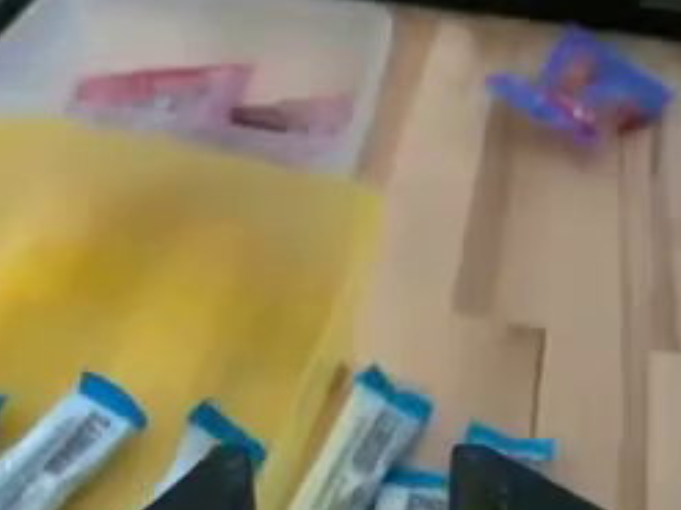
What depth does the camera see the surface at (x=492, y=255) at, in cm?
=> 43.5cm
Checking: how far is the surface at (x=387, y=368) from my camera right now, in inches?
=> 14.9in
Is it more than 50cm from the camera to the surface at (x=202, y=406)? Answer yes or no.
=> no
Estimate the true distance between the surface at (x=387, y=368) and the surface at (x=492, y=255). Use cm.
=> 9.0cm
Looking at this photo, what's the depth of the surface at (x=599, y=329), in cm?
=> 40.3cm
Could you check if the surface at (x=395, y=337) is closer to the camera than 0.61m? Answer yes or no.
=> yes
